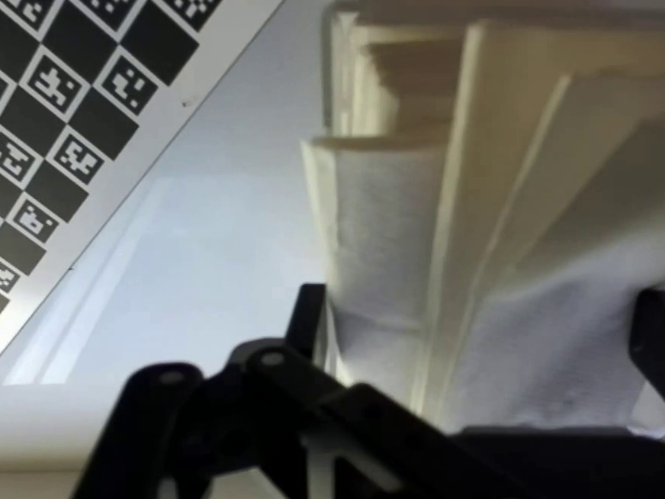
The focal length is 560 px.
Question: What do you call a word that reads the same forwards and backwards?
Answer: A palindrome

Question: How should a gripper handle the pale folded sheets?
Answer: Gently, with a light grip

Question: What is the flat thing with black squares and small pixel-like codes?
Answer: A calibration board

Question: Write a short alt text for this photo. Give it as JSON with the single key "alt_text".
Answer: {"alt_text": "Close view from a robot gripper of folded, pale, soft-looking sheets, with a black and white patterned board in the corner"}

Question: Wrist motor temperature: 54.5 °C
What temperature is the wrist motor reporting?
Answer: The wrist motor is reporting 54.5 °C.

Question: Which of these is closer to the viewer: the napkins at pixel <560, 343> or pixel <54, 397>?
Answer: The napkins at pixel <560, 343>.

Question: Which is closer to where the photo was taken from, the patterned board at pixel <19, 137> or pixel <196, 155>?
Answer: The patterned board at pixel <19, 137>.

